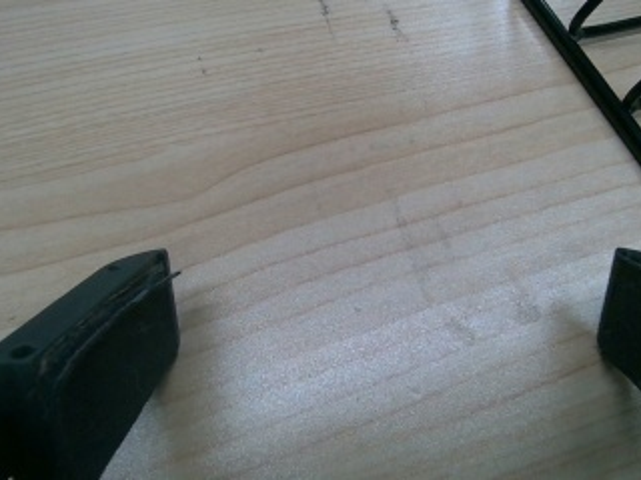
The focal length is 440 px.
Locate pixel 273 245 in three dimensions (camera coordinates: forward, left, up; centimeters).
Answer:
(11.2, 1.2, -0.1)

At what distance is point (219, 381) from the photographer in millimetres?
99

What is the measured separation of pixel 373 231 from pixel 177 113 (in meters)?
0.070

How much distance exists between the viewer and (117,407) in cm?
7.0

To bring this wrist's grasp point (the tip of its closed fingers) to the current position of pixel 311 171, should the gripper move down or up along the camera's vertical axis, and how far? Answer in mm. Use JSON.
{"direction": "up", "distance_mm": 27}

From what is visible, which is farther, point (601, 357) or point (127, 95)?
point (127, 95)

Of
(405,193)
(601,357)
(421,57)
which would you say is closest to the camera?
(601,357)

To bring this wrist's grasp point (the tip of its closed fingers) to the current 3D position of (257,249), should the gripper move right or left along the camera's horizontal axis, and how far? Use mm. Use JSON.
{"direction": "left", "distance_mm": 31}

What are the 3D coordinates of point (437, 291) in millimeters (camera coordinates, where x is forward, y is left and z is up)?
(104, -28, -12)

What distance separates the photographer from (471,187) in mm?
115

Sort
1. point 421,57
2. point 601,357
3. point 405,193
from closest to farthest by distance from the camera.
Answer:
point 601,357
point 405,193
point 421,57

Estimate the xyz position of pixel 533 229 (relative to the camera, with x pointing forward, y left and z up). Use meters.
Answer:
(0.109, -0.055, 0.003)

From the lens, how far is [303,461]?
0.297ft

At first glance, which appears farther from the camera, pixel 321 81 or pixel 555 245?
pixel 321 81

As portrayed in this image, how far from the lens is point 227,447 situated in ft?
0.304

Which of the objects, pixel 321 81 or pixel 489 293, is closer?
pixel 489 293

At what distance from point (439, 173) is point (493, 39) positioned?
0.056 meters

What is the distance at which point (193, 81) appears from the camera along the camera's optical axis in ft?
0.451

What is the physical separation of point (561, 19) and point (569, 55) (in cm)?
1.8

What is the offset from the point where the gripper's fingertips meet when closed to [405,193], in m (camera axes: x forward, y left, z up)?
(0.003, -0.008, 0.020)

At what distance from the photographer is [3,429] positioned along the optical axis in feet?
0.180

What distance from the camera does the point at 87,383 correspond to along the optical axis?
0.062 m

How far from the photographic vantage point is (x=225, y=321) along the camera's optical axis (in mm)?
105

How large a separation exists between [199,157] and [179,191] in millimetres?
12

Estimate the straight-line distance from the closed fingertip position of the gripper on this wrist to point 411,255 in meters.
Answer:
0.010

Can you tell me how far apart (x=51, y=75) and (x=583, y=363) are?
6.80 inches

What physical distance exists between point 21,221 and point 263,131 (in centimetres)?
7.0
